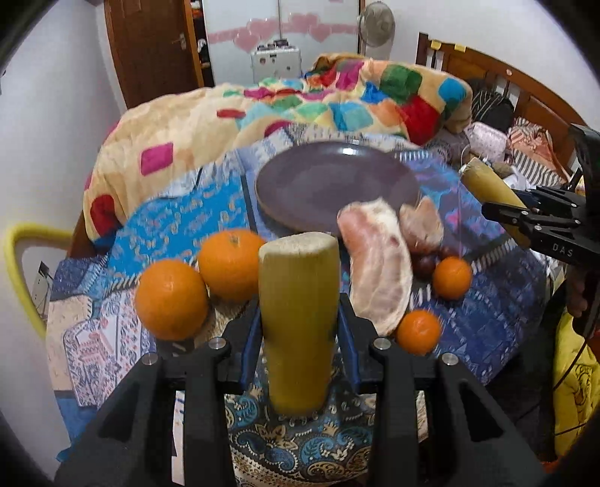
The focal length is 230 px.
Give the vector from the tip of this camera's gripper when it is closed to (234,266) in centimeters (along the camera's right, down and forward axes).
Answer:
(-4.8, -1.6, 3.3)

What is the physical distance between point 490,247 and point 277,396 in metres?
0.269

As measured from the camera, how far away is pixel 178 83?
67.97 inches

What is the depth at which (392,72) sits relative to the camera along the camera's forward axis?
0.573 meters

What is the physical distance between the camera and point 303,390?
0.341 ft

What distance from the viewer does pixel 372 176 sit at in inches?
11.12

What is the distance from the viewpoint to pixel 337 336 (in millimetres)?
103

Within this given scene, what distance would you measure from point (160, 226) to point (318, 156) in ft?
0.771

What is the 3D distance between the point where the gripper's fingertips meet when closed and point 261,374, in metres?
0.072

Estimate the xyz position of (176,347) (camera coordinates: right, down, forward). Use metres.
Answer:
(-0.106, 0.091, 0.161)

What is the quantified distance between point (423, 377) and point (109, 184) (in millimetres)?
687

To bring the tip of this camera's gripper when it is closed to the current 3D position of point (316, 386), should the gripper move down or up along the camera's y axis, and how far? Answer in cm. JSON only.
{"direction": "down", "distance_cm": 4.3}

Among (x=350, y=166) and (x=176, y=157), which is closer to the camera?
(x=350, y=166)

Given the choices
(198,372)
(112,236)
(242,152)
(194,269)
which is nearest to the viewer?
(198,372)

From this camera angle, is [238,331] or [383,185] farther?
[383,185]

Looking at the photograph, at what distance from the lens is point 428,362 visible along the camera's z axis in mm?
67

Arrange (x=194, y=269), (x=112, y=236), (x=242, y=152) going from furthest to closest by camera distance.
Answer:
(x=112, y=236)
(x=242, y=152)
(x=194, y=269)

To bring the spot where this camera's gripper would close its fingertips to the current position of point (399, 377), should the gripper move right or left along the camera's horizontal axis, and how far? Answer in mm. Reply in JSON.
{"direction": "right", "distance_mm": 31}

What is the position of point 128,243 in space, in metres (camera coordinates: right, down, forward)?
(-0.230, 0.002, 0.245)

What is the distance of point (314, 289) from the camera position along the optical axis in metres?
0.090

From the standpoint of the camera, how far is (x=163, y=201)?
0.352m

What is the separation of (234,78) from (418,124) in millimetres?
1677

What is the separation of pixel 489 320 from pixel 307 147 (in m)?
0.314

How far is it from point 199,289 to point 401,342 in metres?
0.153

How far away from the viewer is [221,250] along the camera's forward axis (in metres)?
0.167

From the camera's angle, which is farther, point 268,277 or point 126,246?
point 126,246

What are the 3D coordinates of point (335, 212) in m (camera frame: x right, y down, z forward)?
(0.037, -0.032, 0.245)
